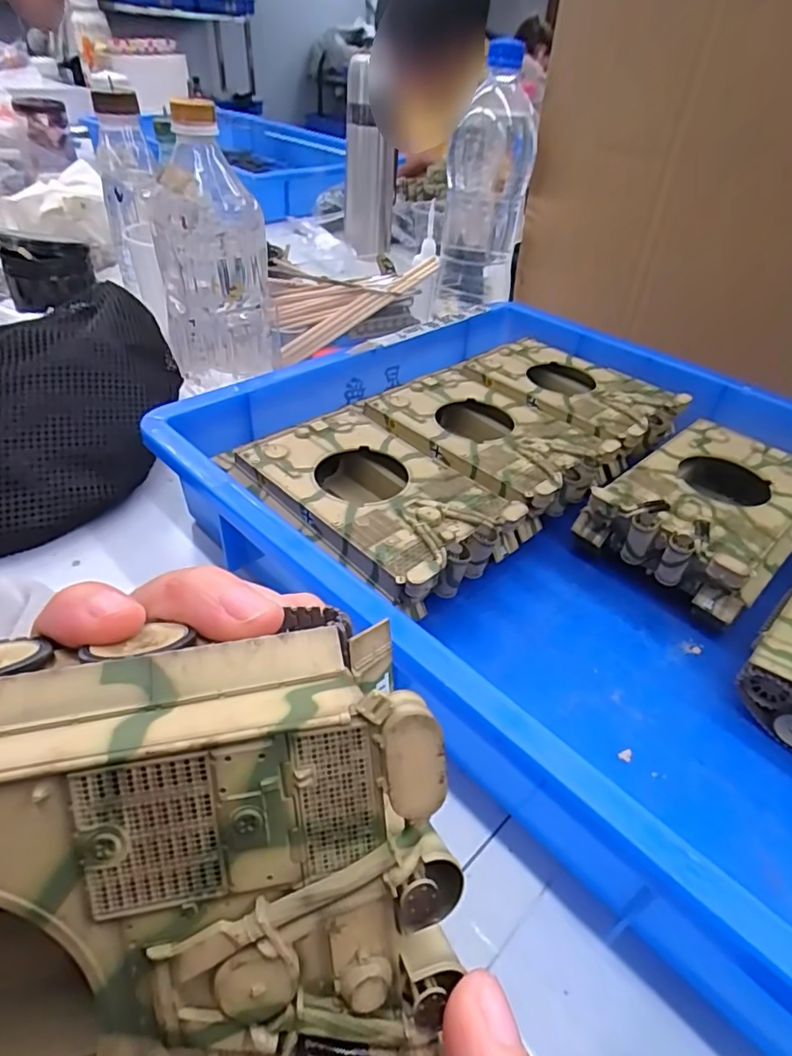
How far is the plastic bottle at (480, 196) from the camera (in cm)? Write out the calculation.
Opposite edges: (509, 38), (457, 315)
Actual size: about 26.7 cm
Size in pixels = sqrt((509 - 457)^2 + (315 - 38)^2) = 282 px
Focal length: about 580 px
Depth = focal length * actual size / size in pixels = 580 * 26.7 / 282 = 54.9 cm
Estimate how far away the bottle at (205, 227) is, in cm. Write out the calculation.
Opposite edges: (186, 98), (233, 381)
Actual size: about 22.8 cm
Size in pixels = sqrt((233 - 186)^2 + (381 - 98)^2) = 287 px
Depth = focal length * actual size / size in pixels = 580 * 22.8 / 287 = 46.1 cm
